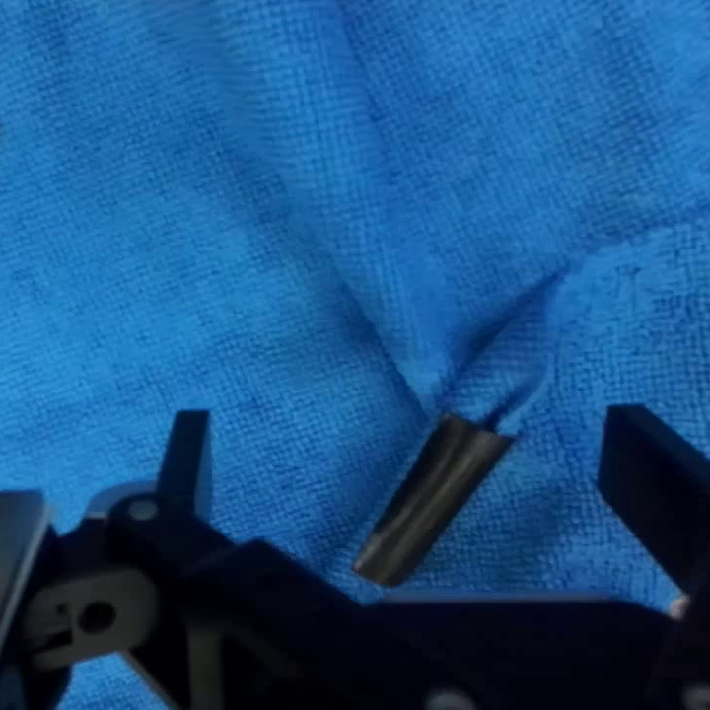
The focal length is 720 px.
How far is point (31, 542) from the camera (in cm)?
10.4
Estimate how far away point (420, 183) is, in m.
0.170
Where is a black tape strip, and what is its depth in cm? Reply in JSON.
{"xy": [432, 501], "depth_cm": 18.0}
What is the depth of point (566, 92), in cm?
16.2
